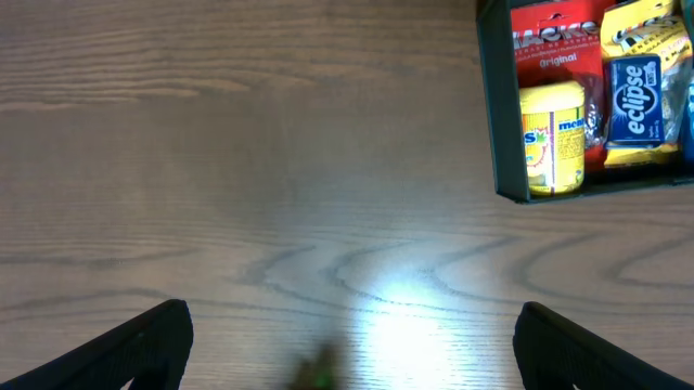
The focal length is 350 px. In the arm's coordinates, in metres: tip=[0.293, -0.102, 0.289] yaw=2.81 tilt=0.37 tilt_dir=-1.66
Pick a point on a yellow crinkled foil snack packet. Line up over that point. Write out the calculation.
Yellow crinkled foil snack packet: at (642, 30)
Going straight down, the gripper lands at: (373, 199)
Error right in the picture ≈ 0.233 m
Error up in the picture ≈ 0.158 m
Picture right, in the arm's axes = (cos(yaw), sin(yaw)) = (cos(2.81), sin(2.81)) = (-0.946, 0.326)
Picture up, in the arm's axes = (-sin(yaw), cos(yaw)) = (-0.326, -0.946)
Move = error right × picture right + error up × picture up = 0.233 × (-0.946, 0.326) + 0.158 × (-0.326, -0.946) = (-0.272, -0.074) m
Goal = tip + move = (0.293, -0.102) + (-0.272, -0.074) = (0.021, -0.176) m
Distance to move = √((-0.272)² + (-0.074)²) = 0.282 m
Already lined up (within 0.02 m)? 0.282 ≥ 0.02, so no
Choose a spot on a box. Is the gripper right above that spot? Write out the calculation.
Box: at (648, 177)
Going straight down, the gripper lands at: (373, 199)
Error right in the picture ≈ 0.251 m
Error up in the picture ≈ 0.030 m
Picture right, in the arm's axes = (cos(yaw), sin(yaw)) = (cos(2.81), sin(2.81)) = (-0.946, 0.326)
Picture up, in the arm's axes = (-sin(yaw), cos(yaw)) = (-0.326, -0.946)
Move = error right × picture right + error up × picture up = 0.251 × (-0.946, 0.326) + 0.030 × (-0.326, -0.946) = (-0.247, 0.053) m
Goal = tip + move = (0.293, -0.102) + (-0.247, 0.053) = (0.046, -0.049) m
Distance to move = √((-0.247)² + 0.053²) = 0.253 m
Lined up (within 0.02 m)? 0.253 ≥ 0.02, so no
